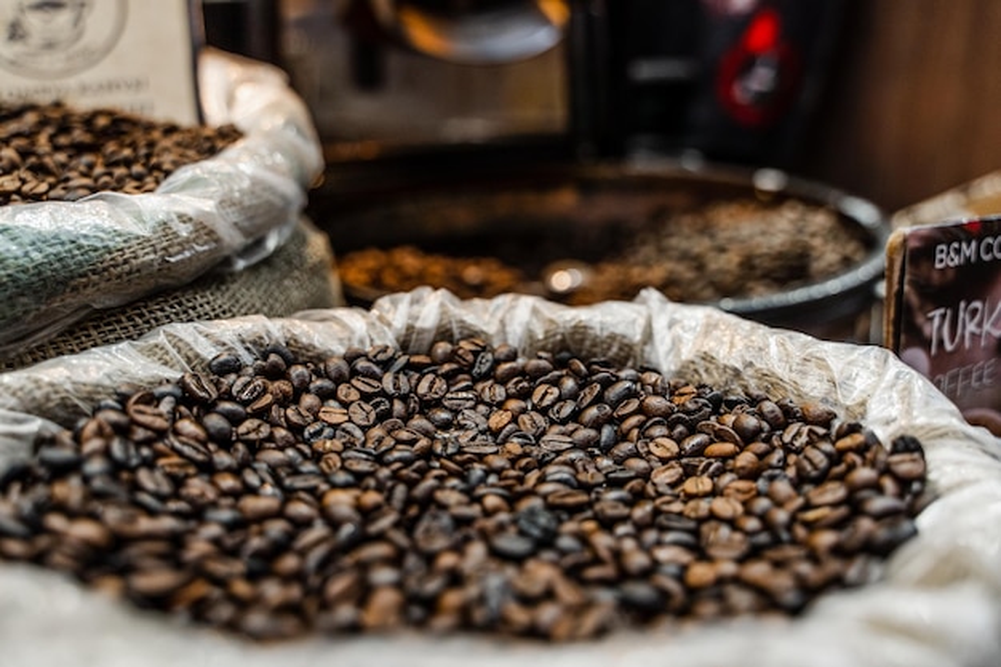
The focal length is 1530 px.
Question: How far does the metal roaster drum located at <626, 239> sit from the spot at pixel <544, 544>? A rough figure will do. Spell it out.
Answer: Forty-nine centimetres.

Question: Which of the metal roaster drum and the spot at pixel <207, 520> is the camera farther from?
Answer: The metal roaster drum.

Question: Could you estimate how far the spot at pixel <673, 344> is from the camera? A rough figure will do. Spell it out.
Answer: Eighty-five centimetres.

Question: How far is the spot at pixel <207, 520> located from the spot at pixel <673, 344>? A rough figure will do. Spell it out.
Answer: Twenty-eight centimetres.

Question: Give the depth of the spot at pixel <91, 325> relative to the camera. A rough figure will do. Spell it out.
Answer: Eighty-two centimetres.

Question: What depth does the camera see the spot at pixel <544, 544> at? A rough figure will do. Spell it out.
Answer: Seventy-two centimetres.

